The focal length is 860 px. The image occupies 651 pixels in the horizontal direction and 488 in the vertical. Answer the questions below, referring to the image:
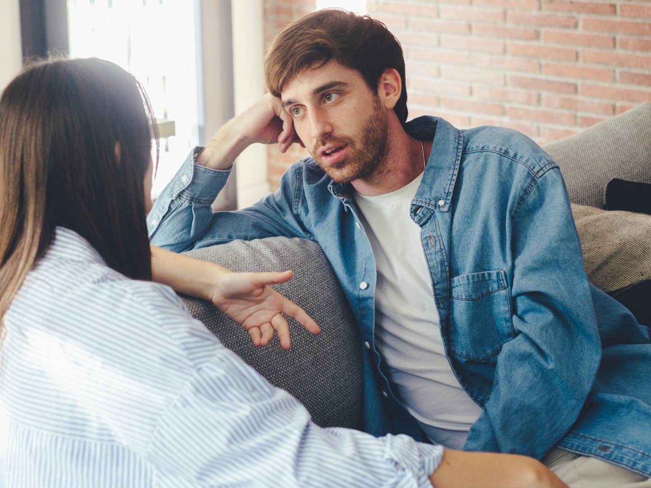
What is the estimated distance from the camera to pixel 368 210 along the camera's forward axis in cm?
171

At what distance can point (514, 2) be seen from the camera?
396 centimetres

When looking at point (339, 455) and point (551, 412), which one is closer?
point (339, 455)

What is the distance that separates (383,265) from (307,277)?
6.6 inches

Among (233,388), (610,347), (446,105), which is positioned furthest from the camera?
(446,105)

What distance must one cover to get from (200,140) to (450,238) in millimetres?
3267

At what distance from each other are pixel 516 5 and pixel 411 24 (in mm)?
568

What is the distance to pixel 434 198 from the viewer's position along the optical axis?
1.60 m

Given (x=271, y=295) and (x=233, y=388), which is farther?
(x=271, y=295)

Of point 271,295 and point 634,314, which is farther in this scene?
point 634,314

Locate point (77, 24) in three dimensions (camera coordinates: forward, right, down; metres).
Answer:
(3.96, -1.16, -1.03)

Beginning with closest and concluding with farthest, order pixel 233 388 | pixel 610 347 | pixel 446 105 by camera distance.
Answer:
pixel 233 388, pixel 610 347, pixel 446 105

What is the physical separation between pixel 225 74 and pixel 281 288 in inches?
131

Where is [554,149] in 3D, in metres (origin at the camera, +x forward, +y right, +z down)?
(2.16, 0.57, -0.24)

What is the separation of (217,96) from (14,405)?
3.89 meters

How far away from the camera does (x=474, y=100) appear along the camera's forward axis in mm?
4188

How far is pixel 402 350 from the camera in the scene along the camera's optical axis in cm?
162

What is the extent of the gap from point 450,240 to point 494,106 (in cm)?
270

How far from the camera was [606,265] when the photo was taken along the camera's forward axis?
180cm

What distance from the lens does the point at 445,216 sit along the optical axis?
158 centimetres

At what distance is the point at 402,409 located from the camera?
63.2 inches

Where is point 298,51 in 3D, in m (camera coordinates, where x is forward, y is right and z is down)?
(1.65, -0.05, -0.37)

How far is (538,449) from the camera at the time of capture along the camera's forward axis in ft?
4.72
